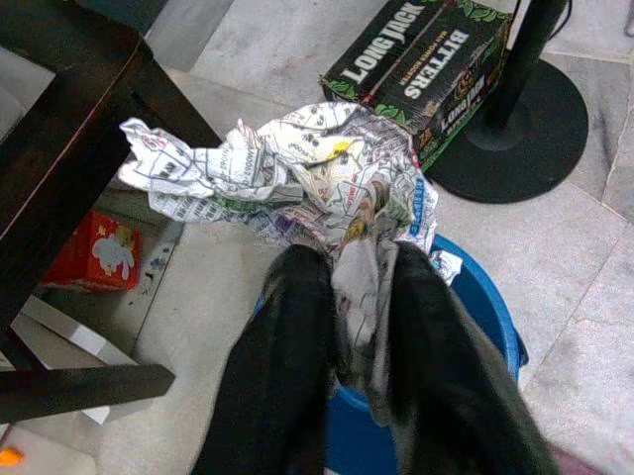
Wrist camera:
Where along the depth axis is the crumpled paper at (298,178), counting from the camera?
The depth is 10.5 cm.
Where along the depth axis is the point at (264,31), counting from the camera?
The depth is 84.6 cm.
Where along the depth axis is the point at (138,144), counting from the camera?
The depth is 8.5 cm.
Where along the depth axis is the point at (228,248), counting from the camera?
The depth is 74.4 cm.
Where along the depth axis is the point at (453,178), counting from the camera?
The depth is 66.6 cm.
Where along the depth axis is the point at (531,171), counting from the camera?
The depth is 64.3 cm.
